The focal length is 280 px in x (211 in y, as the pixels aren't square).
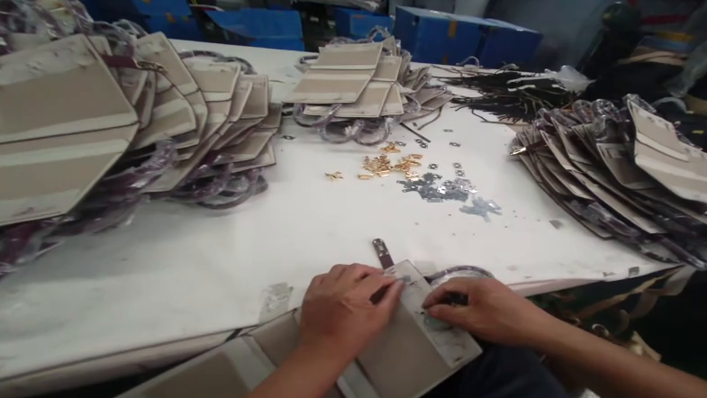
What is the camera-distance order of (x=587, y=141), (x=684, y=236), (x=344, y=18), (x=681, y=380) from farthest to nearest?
(x=344, y=18) → (x=587, y=141) → (x=684, y=236) → (x=681, y=380)

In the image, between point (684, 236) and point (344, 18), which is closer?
point (684, 236)

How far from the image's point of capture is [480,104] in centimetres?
104.1

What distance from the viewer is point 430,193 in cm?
56.7

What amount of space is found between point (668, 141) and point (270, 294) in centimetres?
94.7

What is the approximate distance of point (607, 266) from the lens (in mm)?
392

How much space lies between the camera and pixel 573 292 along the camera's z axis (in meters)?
1.091

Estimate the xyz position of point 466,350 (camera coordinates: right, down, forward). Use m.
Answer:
(0.140, 0.251, 0.326)

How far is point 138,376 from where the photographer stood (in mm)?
362

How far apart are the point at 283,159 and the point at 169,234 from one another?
11.02 inches

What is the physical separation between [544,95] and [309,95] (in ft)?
3.416

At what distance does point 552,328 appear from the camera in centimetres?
22.3

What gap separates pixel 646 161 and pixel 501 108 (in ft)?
2.108

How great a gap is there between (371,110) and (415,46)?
1.849 metres

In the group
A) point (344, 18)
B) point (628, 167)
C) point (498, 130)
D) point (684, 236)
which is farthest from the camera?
point (344, 18)

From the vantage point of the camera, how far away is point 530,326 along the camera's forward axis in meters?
0.233

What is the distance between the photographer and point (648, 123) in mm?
536

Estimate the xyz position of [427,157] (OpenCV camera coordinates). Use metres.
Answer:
(0.188, -0.137, 0.685)

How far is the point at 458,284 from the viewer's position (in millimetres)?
301

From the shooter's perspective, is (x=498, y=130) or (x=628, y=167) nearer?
(x=628, y=167)

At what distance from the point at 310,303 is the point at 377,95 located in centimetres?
61.9

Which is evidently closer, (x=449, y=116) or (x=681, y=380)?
(x=681, y=380)

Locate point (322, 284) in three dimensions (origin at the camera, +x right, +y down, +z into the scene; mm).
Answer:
(-32, 138, 359)
